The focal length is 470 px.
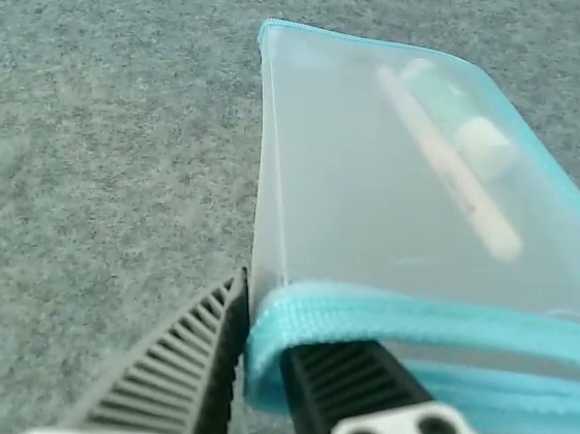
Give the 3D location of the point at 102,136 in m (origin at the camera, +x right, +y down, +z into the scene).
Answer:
(-0.090, -0.039, 0.230)

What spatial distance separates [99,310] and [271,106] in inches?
4.84

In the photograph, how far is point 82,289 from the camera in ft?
0.63

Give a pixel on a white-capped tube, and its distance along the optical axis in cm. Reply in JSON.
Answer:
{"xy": [468, 129], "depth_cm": 22.7}

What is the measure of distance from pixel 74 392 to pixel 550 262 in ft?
0.64

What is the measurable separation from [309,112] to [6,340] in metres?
0.16

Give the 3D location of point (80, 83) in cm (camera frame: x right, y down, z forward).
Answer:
(-10.8, -6.9, 24.6)

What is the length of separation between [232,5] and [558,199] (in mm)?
209

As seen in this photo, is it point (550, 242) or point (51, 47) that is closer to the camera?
point (550, 242)

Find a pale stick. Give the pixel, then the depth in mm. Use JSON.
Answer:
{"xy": [451, 171], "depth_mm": 214}

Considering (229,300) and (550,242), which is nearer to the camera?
(229,300)

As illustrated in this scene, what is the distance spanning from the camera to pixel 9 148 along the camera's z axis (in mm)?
224

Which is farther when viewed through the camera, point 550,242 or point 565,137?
point 565,137

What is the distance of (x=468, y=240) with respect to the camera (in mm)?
197

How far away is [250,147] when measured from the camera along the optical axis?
0.759ft

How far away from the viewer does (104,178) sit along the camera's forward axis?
0.22 m

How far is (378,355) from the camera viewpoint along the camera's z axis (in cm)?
9.6

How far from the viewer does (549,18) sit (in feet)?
0.96

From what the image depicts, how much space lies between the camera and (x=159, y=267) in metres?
0.20
